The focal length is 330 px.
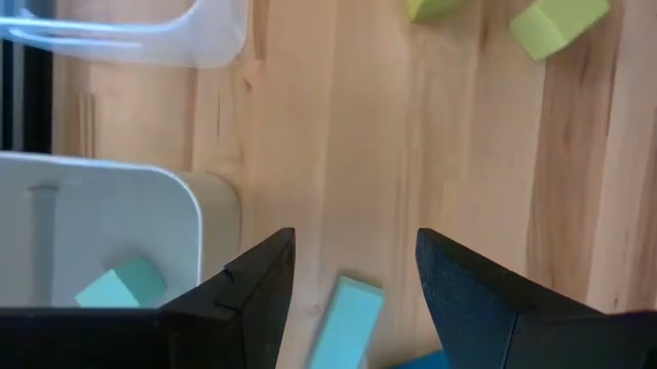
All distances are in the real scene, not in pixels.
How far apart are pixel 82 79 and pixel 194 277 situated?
0.15 metres

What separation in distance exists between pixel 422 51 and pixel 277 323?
0.18m

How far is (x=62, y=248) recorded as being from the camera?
0.22 m

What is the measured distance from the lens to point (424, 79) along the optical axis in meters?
0.20

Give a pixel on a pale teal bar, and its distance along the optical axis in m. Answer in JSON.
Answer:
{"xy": [347, 321], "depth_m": 0.206}

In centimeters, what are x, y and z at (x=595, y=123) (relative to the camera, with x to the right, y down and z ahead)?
(16.4, -4.0, 20.3)

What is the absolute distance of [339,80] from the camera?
20.3cm

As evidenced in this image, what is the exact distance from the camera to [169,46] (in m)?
0.18

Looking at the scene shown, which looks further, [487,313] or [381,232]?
[381,232]

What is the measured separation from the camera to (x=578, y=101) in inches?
7.97

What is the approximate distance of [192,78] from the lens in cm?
20.9

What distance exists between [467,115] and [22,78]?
27.0 cm

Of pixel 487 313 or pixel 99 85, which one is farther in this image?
pixel 99 85

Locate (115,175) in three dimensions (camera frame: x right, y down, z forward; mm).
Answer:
(-138, -8, 212)

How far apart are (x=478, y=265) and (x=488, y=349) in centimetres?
1.8

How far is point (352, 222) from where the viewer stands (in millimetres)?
209

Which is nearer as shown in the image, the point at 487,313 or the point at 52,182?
the point at 487,313

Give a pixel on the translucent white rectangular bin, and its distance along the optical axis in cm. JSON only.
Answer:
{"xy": [112, 219], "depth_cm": 21.4}

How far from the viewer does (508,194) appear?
0.21 metres
